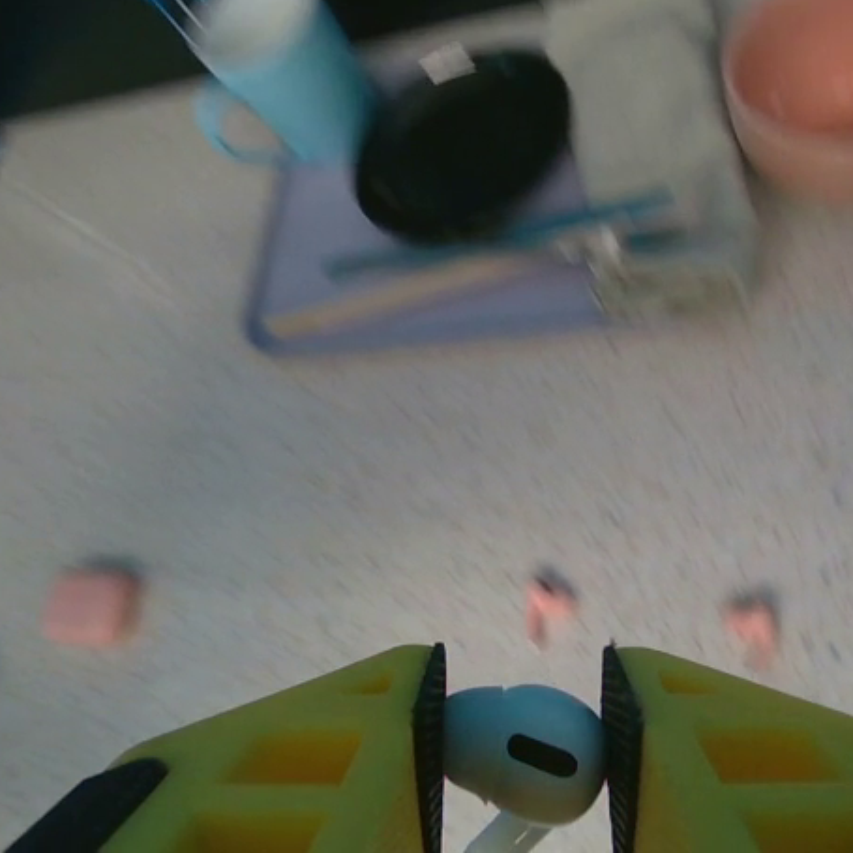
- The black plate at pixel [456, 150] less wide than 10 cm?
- no
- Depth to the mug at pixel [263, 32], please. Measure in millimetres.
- I'd estimate 467 mm.
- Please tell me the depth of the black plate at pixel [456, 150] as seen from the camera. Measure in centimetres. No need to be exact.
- Close to 47 cm.
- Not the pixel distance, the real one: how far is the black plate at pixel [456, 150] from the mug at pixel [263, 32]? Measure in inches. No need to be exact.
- About 6 in.
